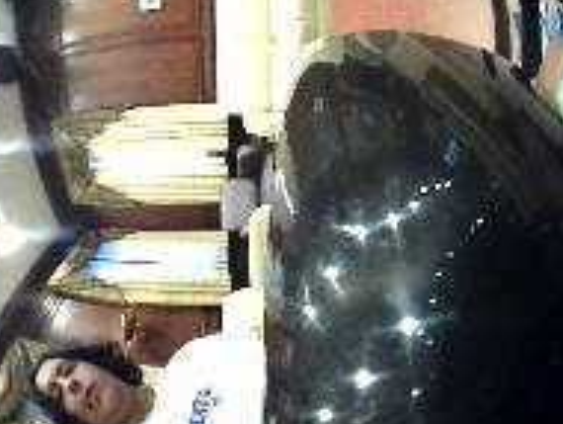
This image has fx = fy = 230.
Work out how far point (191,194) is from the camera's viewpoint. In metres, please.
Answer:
~3.67 m
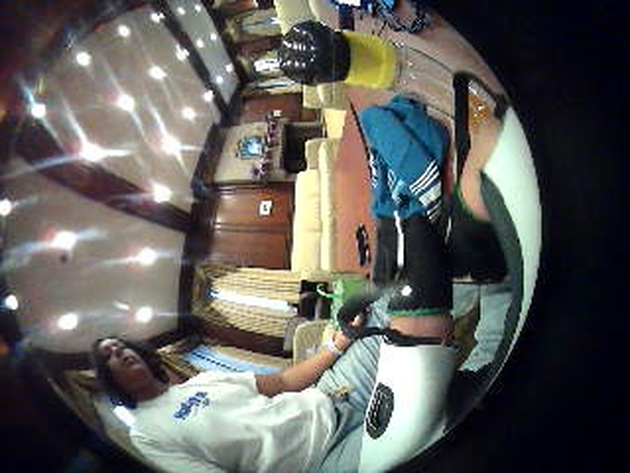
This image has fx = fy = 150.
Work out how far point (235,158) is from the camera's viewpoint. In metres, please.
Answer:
~4.53 m
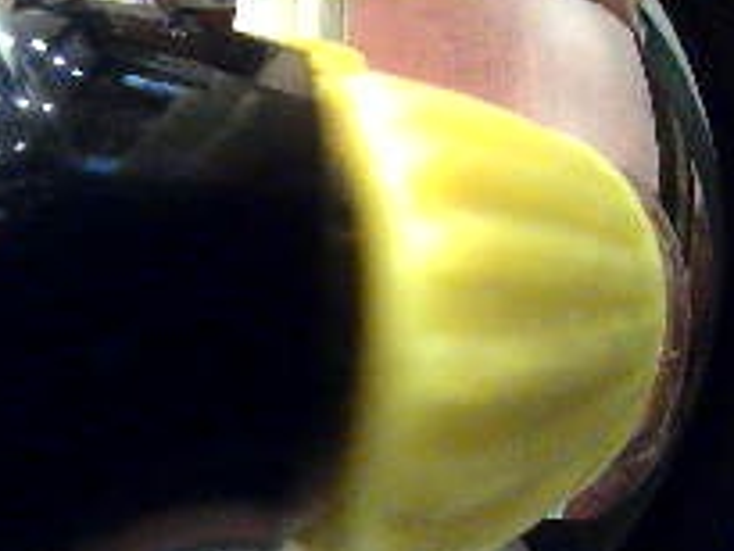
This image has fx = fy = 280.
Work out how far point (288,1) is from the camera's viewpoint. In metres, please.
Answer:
~1.12 m
